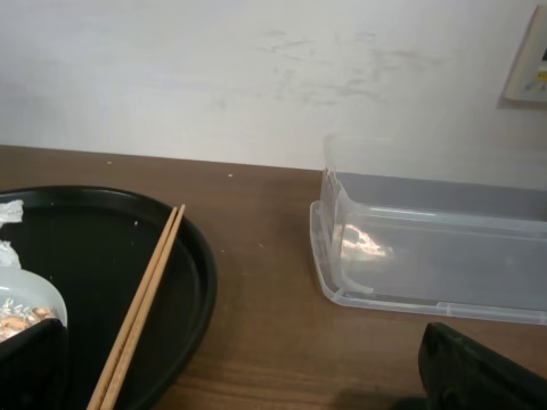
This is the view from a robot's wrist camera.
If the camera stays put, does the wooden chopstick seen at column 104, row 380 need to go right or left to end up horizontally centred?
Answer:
right
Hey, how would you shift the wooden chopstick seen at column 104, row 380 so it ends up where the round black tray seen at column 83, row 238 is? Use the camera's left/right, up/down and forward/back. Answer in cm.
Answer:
left: 8.2 cm, up: 8.4 cm and forward: 16.0 cm
